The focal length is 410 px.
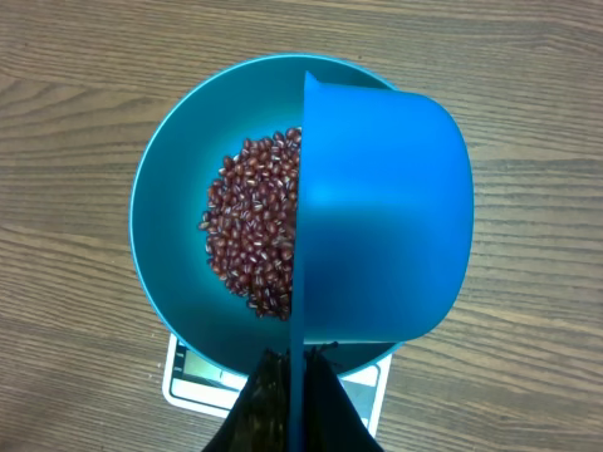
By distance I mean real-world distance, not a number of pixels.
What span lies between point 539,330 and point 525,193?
9.8 cm

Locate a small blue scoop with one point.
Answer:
(376, 214)

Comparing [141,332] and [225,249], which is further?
[141,332]

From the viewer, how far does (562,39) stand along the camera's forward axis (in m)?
0.30

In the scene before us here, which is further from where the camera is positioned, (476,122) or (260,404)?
(476,122)

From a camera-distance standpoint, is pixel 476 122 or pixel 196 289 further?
pixel 476 122

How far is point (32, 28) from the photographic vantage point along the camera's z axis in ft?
1.11

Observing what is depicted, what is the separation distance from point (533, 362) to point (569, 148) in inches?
6.17

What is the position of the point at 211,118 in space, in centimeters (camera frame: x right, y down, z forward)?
(-5.2, -6.2, 23.6)

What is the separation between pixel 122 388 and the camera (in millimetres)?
306

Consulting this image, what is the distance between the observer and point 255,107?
246 millimetres

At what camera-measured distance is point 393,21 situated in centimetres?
31.4

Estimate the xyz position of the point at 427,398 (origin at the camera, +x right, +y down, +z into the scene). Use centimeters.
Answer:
(9.0, 12.3, 28.8)

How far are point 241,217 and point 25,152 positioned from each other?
0.21 metres

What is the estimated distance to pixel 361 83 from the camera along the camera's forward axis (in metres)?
0.21

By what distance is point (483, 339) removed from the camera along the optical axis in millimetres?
289

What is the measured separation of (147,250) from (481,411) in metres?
0.25

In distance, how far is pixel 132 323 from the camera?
309mm
